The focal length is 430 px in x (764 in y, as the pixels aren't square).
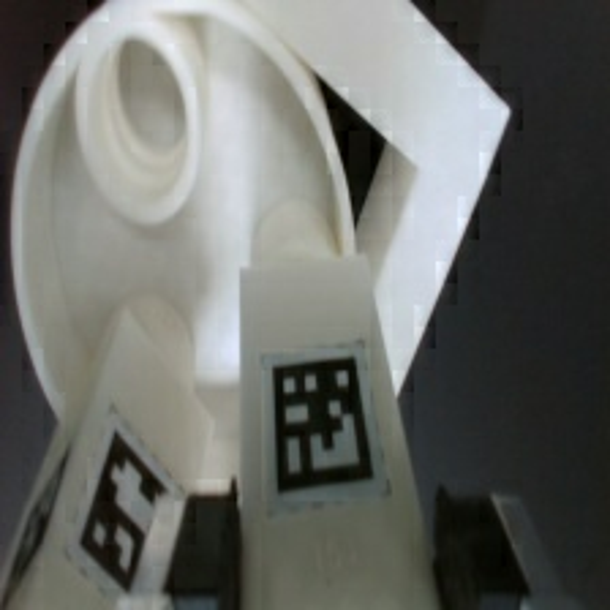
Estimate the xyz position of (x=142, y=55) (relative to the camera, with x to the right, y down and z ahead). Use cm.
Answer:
(-5.2, -4.3, 13.6)

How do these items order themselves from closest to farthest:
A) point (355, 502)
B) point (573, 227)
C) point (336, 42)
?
point (355, 502), point (336, 42), point (573, 227)

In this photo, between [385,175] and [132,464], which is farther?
[385,175]

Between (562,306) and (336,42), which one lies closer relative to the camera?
(336,42)

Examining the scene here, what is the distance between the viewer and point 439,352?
0.186 metres

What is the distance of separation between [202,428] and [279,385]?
69 mm

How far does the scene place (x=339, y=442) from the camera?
3.12 inches

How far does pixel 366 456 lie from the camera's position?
78 millimetres

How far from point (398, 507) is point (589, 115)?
142mm

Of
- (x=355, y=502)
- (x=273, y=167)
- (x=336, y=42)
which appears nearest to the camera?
(x=355, y=502)

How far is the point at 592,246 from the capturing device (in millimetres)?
180

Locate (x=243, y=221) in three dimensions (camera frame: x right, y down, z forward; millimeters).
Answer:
(-23, -16, 153)

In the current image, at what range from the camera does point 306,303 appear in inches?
3.65

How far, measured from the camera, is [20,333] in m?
0.162

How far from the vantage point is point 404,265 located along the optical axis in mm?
139

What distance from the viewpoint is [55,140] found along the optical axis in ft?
0.443

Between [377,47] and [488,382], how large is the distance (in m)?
0.113

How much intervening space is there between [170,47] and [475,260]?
0.124m

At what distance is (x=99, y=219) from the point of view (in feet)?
0.483

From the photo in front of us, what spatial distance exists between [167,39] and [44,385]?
75 millimetres

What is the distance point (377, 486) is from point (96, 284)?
119 mm

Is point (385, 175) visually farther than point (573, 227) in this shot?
No

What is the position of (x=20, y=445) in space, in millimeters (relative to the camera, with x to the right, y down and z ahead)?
(-117, 33, 175)
